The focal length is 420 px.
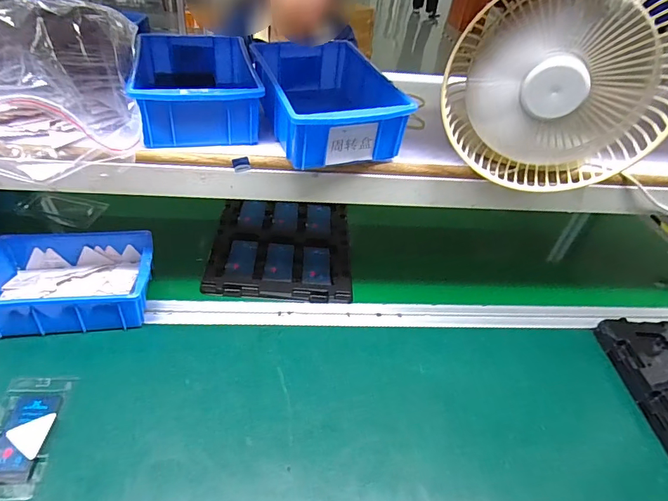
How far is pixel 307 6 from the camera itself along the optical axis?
1.051 m

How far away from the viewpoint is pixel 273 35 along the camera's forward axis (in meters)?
1.143

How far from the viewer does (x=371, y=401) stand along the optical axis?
0.500 metres

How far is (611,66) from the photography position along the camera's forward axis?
1.362 ft

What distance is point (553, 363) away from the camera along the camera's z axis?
1.947ft

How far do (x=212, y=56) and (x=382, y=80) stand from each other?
0.240m

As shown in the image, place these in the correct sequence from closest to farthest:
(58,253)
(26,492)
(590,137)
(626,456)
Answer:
(26,492) < (590,137) < (626,456) < (58,253)

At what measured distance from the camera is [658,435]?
52.0cm

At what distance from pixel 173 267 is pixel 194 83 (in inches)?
13.81

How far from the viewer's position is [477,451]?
0.480 metres

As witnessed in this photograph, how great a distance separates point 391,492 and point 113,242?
0.474 metres

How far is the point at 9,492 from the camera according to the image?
0.380m

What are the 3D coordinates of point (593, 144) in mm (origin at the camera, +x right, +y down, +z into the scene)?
(264, -109, 452)

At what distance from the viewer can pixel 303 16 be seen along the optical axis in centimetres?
107.5

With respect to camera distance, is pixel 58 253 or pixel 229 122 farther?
pixel 58 253

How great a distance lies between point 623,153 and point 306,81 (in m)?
0.370

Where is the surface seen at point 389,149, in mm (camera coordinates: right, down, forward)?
(59, -108, 459)

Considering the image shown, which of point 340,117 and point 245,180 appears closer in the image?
point 340,117

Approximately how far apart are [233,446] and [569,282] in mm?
916

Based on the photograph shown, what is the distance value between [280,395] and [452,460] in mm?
201

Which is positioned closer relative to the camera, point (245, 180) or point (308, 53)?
point (245, 180)

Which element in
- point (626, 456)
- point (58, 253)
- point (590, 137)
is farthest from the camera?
point (58, 253)

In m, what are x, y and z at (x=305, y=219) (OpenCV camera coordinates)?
(-0.052, -0.054, 0.744)
